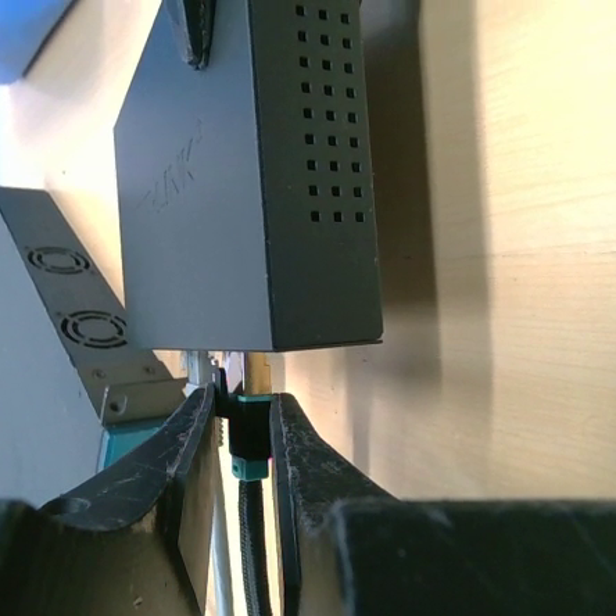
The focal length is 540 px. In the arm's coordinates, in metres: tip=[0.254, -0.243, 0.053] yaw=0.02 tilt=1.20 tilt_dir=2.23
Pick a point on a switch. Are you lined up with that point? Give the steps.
Switch: pixel (236, 179)
Where the gripper would land if lowered straight down: (339, 390)
Error right in the image ≈ 0.026 m (as if seen from straight overhead; perspective puts the point's pixel left of the landing spot)
Error up in the image ≈ 0.052 m
Image right, in the arm's axes = (cos(yaw), sin(yaw)) = (cos(0.02), sin(0.02)) = (1.000, 0.020)
Image up, in the arm's axes = (-sin(yaw), cos(yaw)) = (-0.020, 1.000)
Move = error right × image right + error up × image up = 0.026 × (1.000, 0.020) + 0.052 × (-0.020, 1.000) = (0.025, 0.053) m
Goal = tip + move = (0.254, -0.243) + (0.025, 0.053) = (0.279, -0.190) m
Length of the move = √(0.025² + 0.053²) = 0.059 m
Lined up (within 0.02 m)? 0.059 ≥ 0.02, so no
